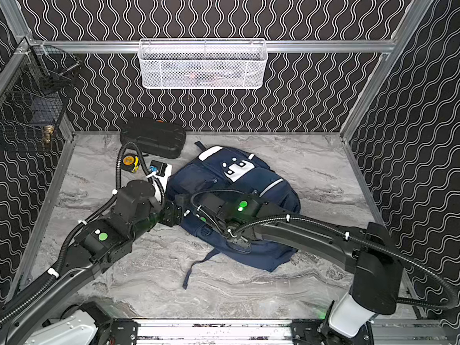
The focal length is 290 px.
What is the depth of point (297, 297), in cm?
82.0
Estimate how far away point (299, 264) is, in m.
0.880
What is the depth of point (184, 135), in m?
1.149
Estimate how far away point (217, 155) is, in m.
1.043
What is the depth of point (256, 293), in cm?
83.6
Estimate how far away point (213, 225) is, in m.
0.646
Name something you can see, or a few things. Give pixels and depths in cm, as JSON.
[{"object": "black zippered case", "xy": [166, 138], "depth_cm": 112.6}]
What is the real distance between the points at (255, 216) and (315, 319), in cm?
45.9
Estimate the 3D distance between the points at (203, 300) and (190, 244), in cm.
17.0
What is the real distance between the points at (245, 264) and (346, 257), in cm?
44.4
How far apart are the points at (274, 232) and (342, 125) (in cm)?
90.7
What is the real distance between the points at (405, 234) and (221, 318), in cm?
64.0
